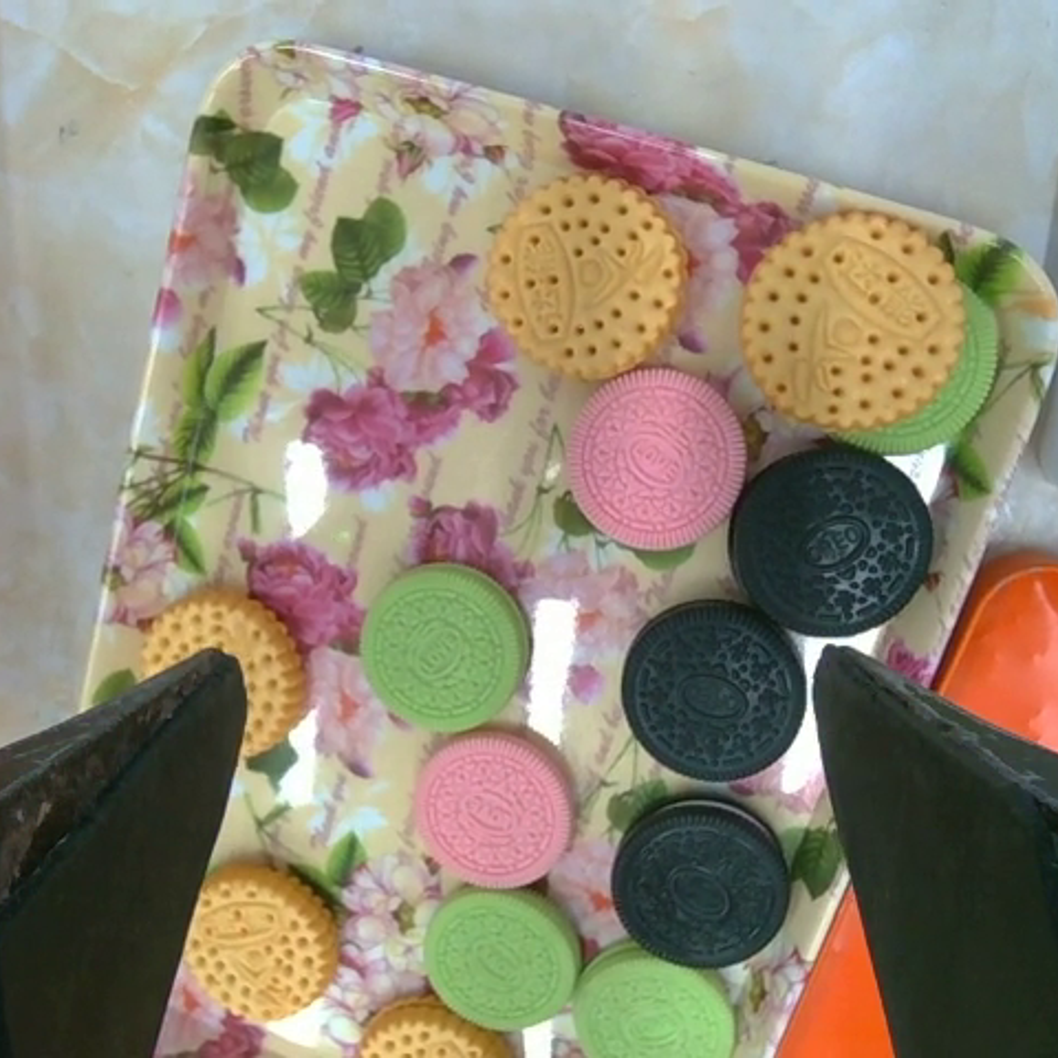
(1) How wide does the hand have to open to take the orange cookie at pixel column 854, row 292?
Solution: The orange cookie at pixel column 854, row 292: about 1.9 inches.
(2) How wide does the hand have to open to take the green cookie at pixel column 446, row 627?
Solution: The green cookie at pixel column 446, row 627: about 1.7 inches.
(3) Which lies at the greater depth: the orange cookie at pixel column 854, row 292 or the floral tray?
Solution: Farther: the floral tray
(4) Estimate the true distance between the orange cookie at pixel column 854, row 292 and the green cookie at pixel column 446, row 627.
Solution: approx 5.1 inches
